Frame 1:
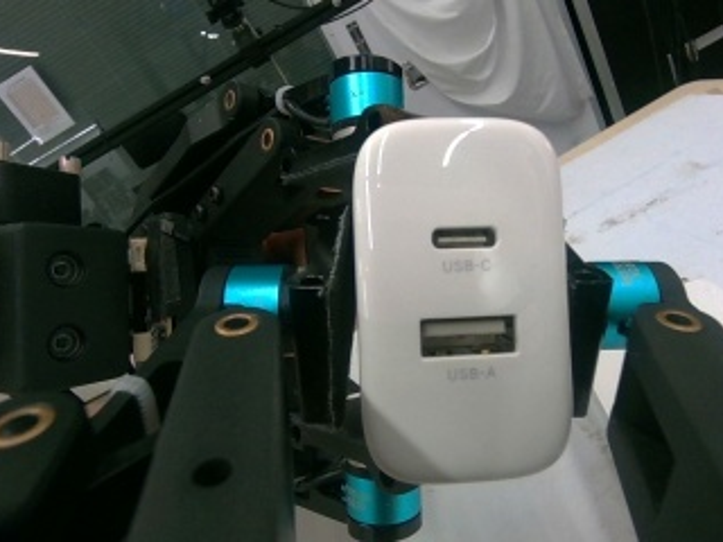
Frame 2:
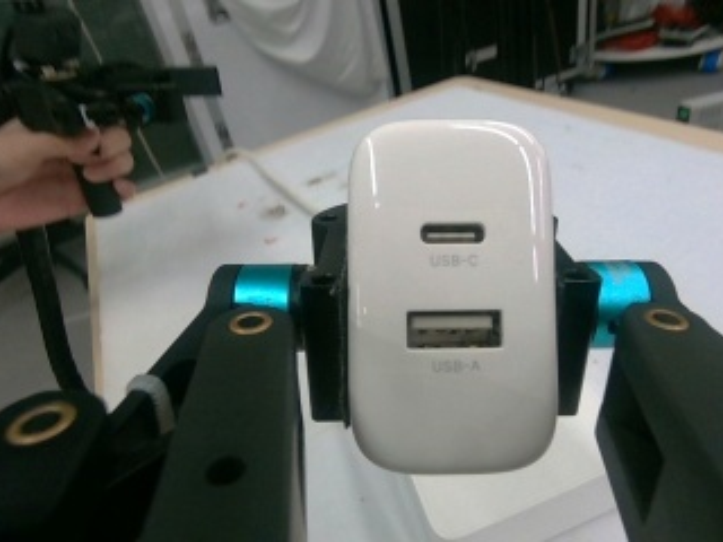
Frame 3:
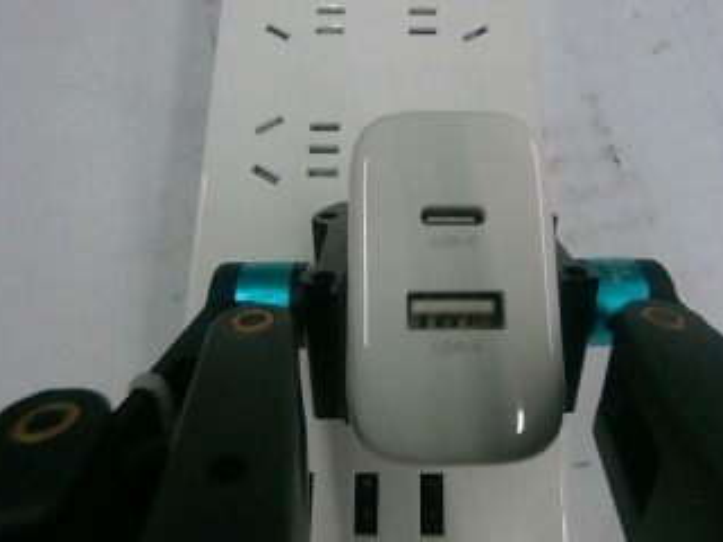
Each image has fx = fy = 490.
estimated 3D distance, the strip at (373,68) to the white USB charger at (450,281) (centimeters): 7.9
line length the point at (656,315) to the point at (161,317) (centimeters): 12.8
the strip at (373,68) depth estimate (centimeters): 13.0
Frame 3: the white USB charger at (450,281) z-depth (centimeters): 7.4
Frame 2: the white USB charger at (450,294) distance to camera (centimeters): 8.0
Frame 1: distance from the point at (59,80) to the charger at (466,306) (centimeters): 279.9
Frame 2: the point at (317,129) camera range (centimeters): 66.7
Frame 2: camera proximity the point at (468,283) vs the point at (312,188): point at (468,283)
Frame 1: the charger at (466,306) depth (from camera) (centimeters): 7.1
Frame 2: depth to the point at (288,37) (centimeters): 183.5
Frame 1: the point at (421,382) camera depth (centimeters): 7.2
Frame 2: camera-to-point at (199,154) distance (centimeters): 212.9
